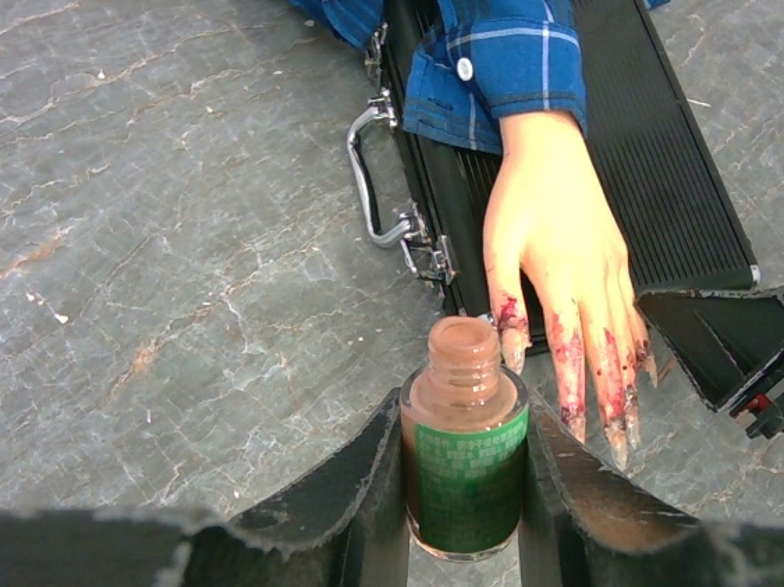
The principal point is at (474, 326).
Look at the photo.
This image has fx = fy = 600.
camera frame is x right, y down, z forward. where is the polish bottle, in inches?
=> (-0.1, 0.5, 4.2)
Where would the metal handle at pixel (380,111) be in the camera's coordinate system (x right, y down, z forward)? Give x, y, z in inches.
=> (-2.6, -6.0, 16.9)
